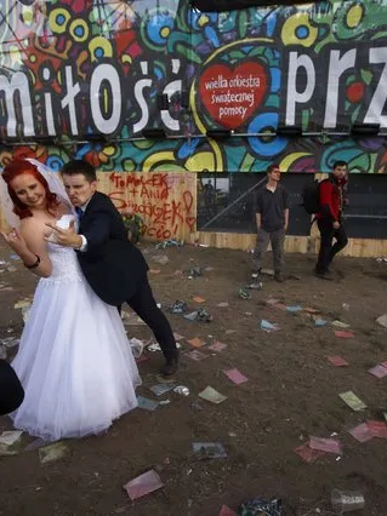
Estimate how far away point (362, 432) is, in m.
2.916
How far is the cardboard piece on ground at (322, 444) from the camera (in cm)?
277.5
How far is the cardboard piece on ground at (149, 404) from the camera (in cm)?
320.3
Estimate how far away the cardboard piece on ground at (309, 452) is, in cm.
269.5
